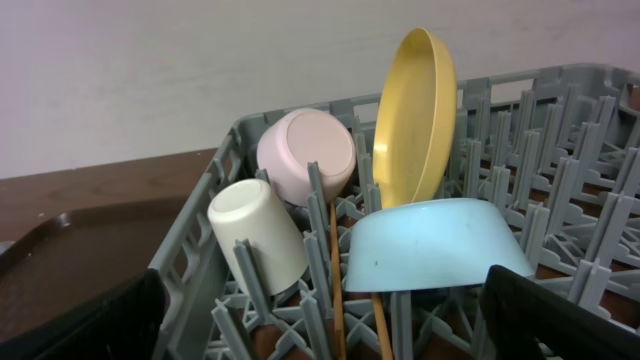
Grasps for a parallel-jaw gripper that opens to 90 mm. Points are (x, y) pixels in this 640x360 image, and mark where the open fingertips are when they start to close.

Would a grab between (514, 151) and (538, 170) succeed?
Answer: Yes

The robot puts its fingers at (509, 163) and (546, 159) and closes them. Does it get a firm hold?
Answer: Yes

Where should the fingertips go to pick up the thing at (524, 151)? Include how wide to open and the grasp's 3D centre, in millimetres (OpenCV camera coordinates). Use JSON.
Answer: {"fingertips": [[509, 151], [544, 171]], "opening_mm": 47, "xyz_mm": [207, -17, 318]}

